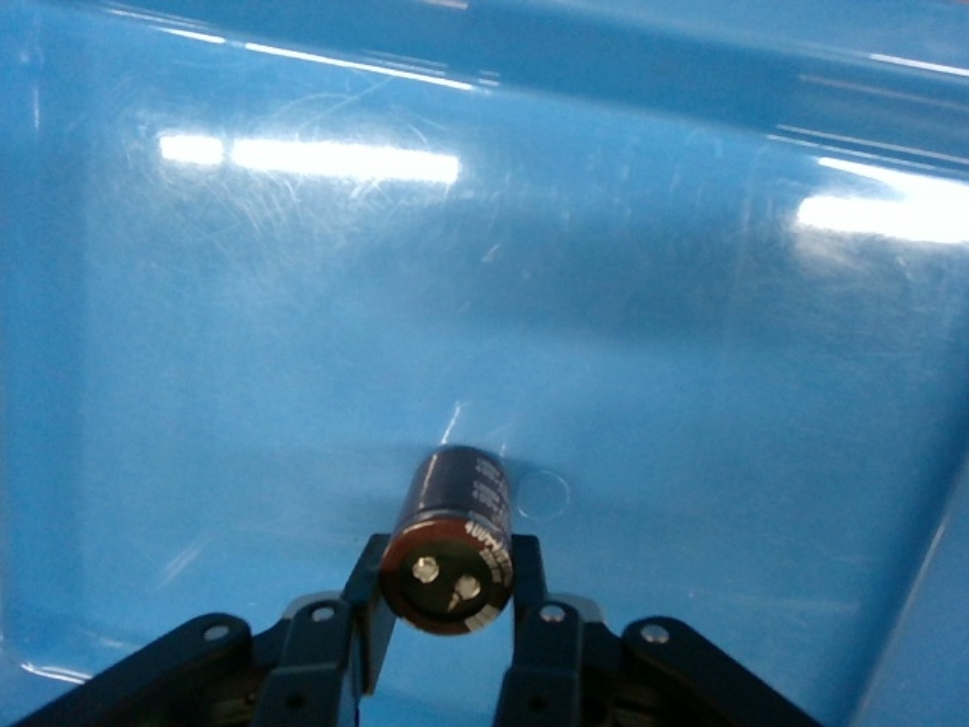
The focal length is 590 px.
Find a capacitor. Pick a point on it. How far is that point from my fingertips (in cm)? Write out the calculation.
Where the fingertips would meet: pixel (452, 591), depth ≈ 16.4 cm
Capacitor: pixel (450, 533), depth ≈ 12.7 cm
Ahead = object depth − fingertip depth = 12.7 − 16.4 = -3.7 cm
Right of the fingertips ≈ 0.2 cm
Down from the fingertips ≈ -2.7 cm
Straight-line distance = √(ahead² + right² + down²) = √((-3.7)² + 0.2² + (-2.7)²) = 4.6 cm
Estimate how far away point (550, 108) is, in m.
0.149
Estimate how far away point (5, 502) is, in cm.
18.9
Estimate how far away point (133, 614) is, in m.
0.196
